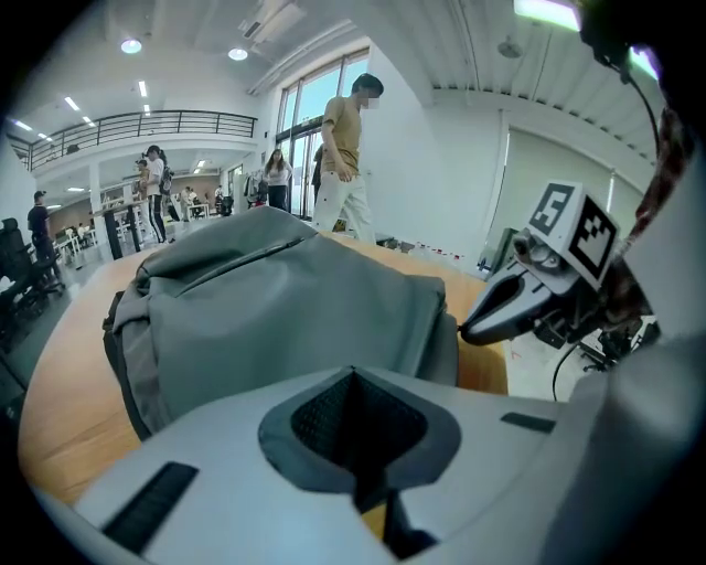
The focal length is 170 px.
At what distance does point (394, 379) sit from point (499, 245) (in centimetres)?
272.7

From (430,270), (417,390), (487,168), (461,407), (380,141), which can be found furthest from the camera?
(380,141)

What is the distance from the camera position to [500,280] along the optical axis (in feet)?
0.531

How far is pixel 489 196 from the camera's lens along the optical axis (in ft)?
5.608

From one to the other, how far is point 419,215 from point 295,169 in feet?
11.825

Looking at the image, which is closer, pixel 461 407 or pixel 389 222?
pixel 461 407

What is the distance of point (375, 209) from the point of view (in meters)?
2.702

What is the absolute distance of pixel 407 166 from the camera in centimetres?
215.7

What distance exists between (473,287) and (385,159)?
2.776 metres

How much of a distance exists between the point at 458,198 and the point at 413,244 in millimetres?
966

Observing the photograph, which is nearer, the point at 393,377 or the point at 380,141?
the point at 393,377

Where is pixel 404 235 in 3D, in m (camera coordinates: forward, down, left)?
(2.588, -0.797, -0.865)

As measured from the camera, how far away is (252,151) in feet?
12.903

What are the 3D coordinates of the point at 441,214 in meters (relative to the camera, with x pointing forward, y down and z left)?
(2.155, -1.021, -1.322)

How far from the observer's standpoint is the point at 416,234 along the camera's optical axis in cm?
247.1

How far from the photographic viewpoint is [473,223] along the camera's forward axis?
1.948 m

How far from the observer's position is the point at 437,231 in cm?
227.4
